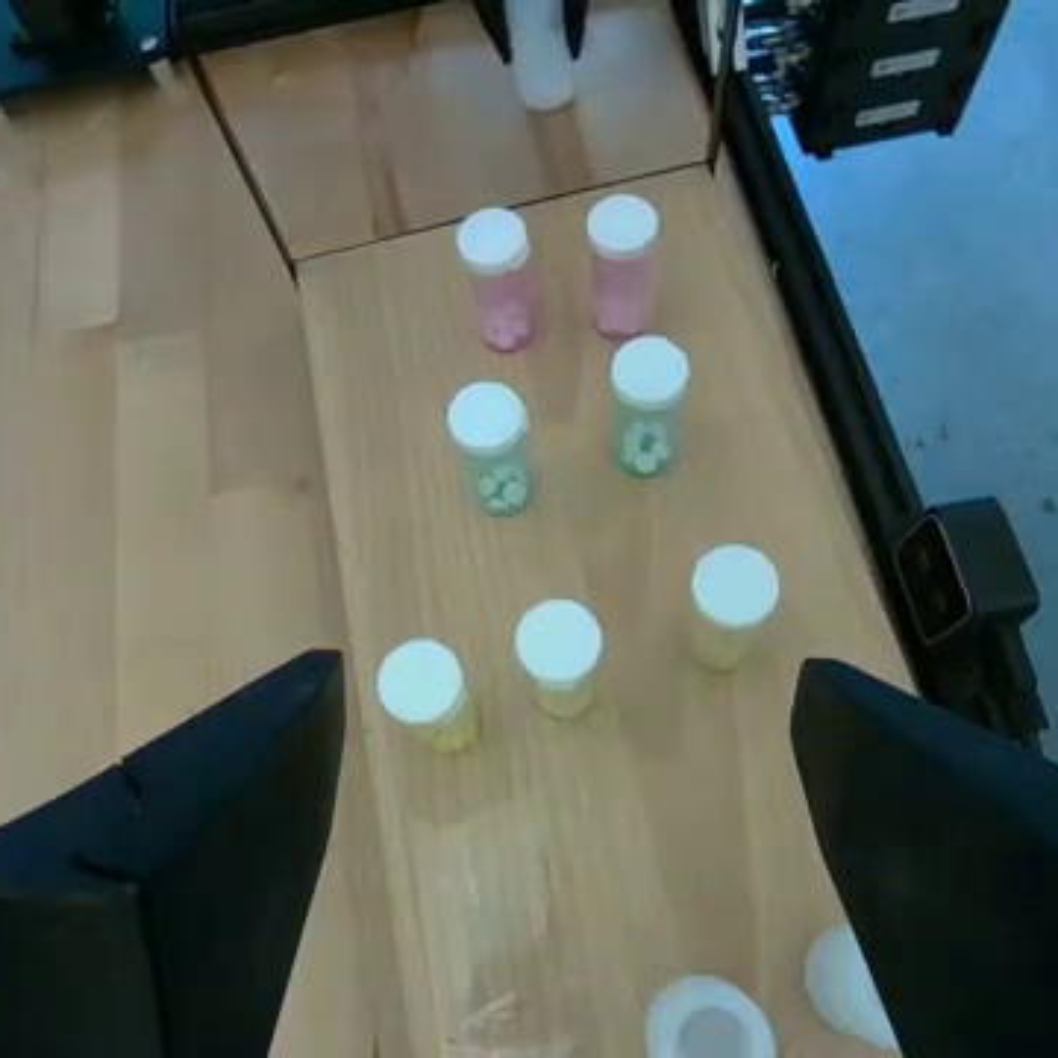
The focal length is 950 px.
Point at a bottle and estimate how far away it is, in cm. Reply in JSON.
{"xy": [495, 239], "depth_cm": 35.8}
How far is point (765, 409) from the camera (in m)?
0.387
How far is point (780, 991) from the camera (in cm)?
30.4
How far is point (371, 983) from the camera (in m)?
0.360
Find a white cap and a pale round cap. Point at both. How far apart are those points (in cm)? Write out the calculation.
White cap: pixel (650, 362), depth ≈ 32.9 cm
Pale round cap: pixel (415, 680), depth ≈ 29.5 cm
Offset across the image ≈ 13.1 cm
Depth offset = 32.9 − 29.5 = 3.4 cm
Distance = √(offset across the image² + depth offset²) = √(13.1² + 3.4²) = 13.5 cm
